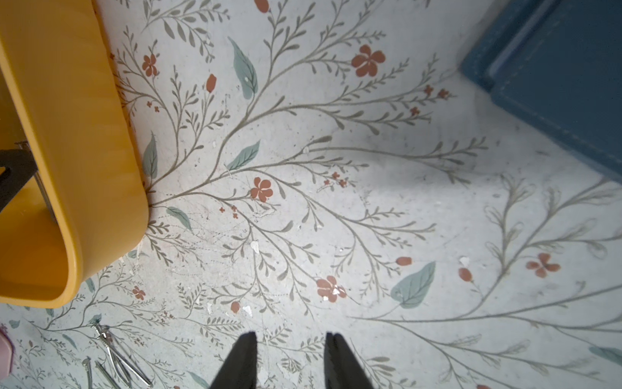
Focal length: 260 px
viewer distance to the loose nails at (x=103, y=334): 24.9 cm
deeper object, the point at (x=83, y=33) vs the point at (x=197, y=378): the point at (x=197, y=378)
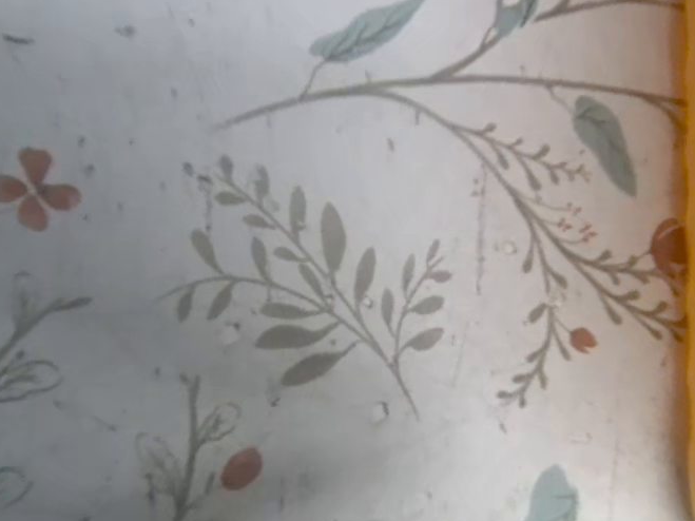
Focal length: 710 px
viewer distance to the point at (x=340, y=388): 13.4 cm
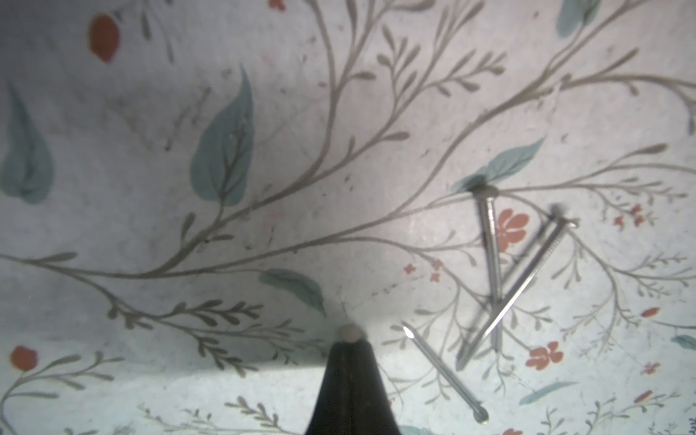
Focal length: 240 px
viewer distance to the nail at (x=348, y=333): 9.2 cm
